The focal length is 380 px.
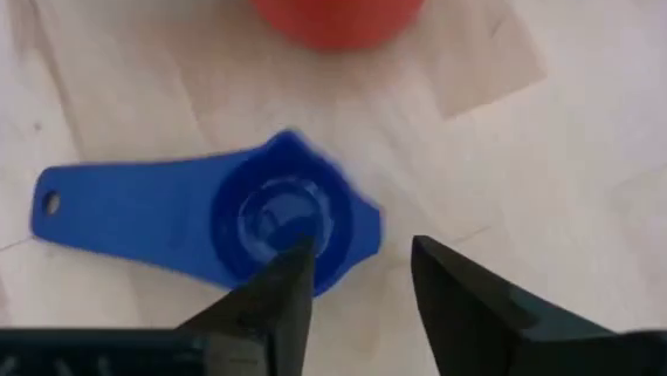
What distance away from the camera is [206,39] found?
6.13 inches

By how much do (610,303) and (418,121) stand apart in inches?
3.95

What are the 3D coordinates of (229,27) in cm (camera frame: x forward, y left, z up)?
(15.6, 4.3, 6.7)

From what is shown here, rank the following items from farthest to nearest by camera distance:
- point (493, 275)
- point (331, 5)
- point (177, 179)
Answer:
1. point (177, 179)
2. point (331, 5)
3. point (493, 275)

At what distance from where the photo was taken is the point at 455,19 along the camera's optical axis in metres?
0.157

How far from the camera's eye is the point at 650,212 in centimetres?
14.8

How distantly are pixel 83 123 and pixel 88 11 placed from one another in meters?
0.049

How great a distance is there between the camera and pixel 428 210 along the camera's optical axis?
0.487ft

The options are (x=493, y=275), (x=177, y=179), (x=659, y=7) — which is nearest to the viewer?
(x=493, y=275)

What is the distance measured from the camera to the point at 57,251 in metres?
0.146

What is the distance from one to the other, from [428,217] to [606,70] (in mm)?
95

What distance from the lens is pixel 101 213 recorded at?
0.458 ft

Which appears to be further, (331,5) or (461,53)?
(461,53)

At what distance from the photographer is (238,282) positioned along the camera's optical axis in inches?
5.10

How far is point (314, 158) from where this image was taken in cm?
13.4

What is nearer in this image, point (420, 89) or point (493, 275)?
point (493, 275)

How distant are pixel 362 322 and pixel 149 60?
136 millimetres

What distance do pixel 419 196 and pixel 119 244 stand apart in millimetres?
114

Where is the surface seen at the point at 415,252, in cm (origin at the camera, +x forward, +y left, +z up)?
(10.1, -2.2, -1.7)

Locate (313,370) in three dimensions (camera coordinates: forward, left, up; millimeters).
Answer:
(142, 8, -68)

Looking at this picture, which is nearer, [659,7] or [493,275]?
[493,275]

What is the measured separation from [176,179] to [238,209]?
0.084 ft

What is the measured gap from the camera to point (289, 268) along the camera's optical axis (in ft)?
0.269
